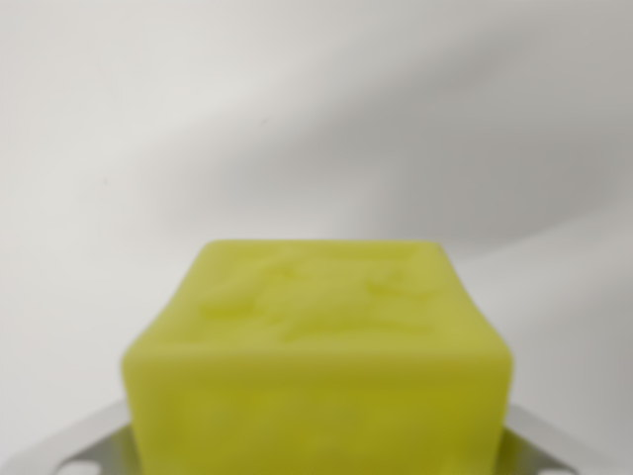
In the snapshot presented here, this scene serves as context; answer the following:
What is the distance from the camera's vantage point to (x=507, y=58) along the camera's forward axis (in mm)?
193

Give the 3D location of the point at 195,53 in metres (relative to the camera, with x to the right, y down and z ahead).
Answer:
(-0.049, -0.071, 0.193)

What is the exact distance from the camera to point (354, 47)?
192 millimetres

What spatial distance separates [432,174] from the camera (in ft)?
0.676

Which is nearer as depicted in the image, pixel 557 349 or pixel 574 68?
pixel 574 68

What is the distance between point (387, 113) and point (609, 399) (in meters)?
0.170

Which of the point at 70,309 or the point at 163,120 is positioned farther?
the point at 70,309

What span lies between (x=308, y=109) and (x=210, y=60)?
0.042m

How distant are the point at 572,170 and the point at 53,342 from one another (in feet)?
0.778

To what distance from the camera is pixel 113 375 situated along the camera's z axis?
23.5cm

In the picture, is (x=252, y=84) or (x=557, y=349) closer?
(x=252, y=84)

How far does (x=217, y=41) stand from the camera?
192mm

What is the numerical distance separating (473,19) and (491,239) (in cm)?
8.8

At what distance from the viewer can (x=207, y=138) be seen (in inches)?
7.96

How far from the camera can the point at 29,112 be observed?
0.200m

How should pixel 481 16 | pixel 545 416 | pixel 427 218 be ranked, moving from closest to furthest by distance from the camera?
1. pixel 481 16
2. pixel 427 218
3. pixel 545 416

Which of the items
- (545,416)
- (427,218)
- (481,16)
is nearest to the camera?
(481,16)

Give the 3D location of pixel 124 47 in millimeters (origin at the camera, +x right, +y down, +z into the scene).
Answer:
(-76, -73, 192)

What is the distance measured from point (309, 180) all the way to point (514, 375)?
0.131 metres

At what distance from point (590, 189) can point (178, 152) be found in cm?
17.0

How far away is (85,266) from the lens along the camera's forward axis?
0.219 meters

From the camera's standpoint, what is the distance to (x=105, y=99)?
19.8cm

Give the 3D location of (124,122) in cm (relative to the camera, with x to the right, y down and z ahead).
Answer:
(-8.0, -4.7, 20.1)
